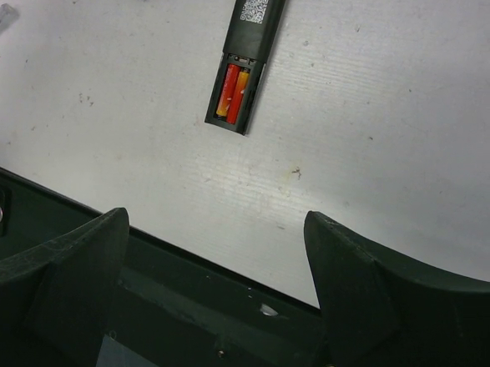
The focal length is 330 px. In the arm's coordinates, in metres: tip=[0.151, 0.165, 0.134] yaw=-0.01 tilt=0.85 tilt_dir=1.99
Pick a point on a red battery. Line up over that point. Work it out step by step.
Red battery: pixel (233, 72)
Spot straight below the gripper: (287, 180)
Gap right in the picture ≈ -0.044 m
Gap up in the picture ≈ 0.089 m
Picture right, in the arm's axes = (cos(yaw), sin(yaw)) = (cos(-0.01), sin(-0.01)) = (1.000, -0.010)
Picture up, in the arm's axes = (-sin(yaw), cos(yaw)) = (0.010, 1.000)
Move = gap right × picture right + gap up × picture up = -0.044 × (1.000, -0.010) + 0.089 × (0.010, 1.000) = (-0.043, 0.089) m
New position = tip + move = (0.151, 0.165) + (-0.043, 0.089) = (0.108, 0.254) m
Length of the move = √((-0.043)² + 0.089²) = 0.099 m
Lined up before moving (within 0.02 m)? 0.099 ≥ 0.02, so no
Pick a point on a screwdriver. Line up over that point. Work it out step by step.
Screwdriver: pixel (7, 14)
Spot straight below the gripper: (287, 180)
Gap right in the picture ≈ -0.331 m
Gap up in the picture ≈ 0.177 m
Picture right, in the arm's axes = (cos(yaw), sin(yaw)) = (cos(-0.01), sin(-0.01)) = (1.000, -0.010)
Picture up, in the arm's axes = (-sin(yaw), cos(yaw)) = (0.010, 1.000)
Move = gap right × picture right + gap up × picture up = -0.331 × (1.000, -0.010) + 0.177 × (0.010, 1.000) = (-0.329, 0.180) m
New position = tip + move = (0.151, 0.165) + (-0.329, 0.180) = (-0.178, 0.345) m
Length of the move = √((-0.329)² + 0.180²) = 0.375 m
Lined up before moving (within 0.02 m)? 0.375 ≥ 0.02, so no
